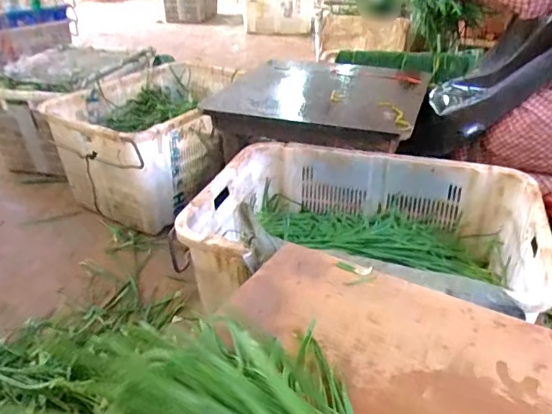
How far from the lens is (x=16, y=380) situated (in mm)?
727

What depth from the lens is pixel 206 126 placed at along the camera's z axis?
1381 mm

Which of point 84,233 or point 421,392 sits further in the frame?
point 84,233

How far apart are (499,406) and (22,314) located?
1.098m

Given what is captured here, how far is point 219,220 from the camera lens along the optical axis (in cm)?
102.4

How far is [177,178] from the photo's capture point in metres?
1.353

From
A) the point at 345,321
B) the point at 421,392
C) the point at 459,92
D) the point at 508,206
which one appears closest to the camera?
the point at 421,392

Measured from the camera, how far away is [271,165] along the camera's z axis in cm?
118.4

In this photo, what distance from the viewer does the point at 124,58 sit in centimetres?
170.3

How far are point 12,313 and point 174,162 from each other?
555mm

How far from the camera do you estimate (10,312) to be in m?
1.146

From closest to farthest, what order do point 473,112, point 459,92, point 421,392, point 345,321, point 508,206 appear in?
point 421,392
point 345,321
point 508,206
point 473,112
point 459,92

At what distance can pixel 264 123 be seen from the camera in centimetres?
117.8

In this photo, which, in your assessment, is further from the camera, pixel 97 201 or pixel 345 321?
pixel 97 201

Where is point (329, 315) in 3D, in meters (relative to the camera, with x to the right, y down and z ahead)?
(0.070, 0.141, 0.611)

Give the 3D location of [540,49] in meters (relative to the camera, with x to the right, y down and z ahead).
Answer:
(0.571, -0.339, 1.016)

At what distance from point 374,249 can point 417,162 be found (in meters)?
0.225

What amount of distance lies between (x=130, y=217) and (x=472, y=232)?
3.070 ft

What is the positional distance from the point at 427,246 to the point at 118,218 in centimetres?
87.8

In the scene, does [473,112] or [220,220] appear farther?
[473,112]

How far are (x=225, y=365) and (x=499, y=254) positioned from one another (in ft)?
2.733

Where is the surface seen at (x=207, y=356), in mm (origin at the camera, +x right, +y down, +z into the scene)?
(-59, 128, 405)

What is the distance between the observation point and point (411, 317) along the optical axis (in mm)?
603
